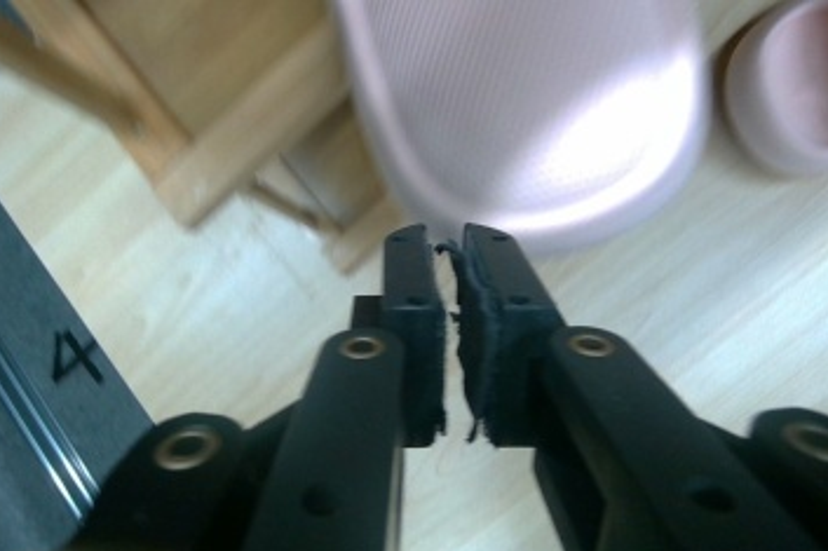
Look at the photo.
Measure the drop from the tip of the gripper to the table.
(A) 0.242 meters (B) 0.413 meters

A

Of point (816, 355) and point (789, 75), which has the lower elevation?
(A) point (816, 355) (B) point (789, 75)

A

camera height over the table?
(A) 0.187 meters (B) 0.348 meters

B

